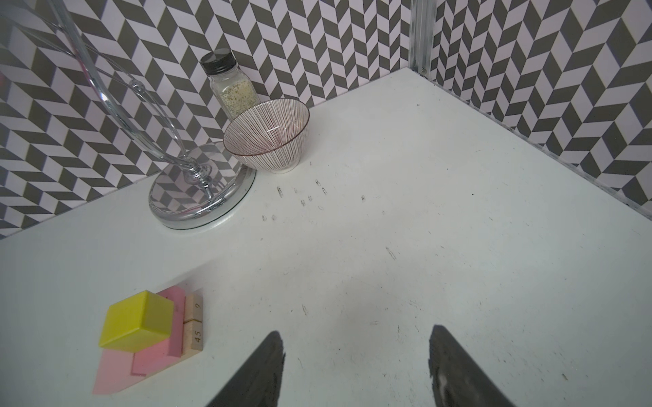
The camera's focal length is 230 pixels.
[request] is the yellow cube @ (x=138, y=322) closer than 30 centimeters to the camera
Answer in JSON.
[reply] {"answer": true}
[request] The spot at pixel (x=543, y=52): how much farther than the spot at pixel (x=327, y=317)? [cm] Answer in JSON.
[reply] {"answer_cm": 9.1}
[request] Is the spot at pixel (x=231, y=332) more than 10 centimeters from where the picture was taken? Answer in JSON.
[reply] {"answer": true}
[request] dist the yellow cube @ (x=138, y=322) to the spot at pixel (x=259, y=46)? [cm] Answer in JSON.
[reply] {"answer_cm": 37.5}
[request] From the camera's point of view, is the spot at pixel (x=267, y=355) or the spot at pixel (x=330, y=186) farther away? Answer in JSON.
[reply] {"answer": "spot at pixel (x=330, y=186)"}
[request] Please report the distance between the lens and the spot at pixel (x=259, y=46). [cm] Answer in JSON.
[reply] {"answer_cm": 35.6}
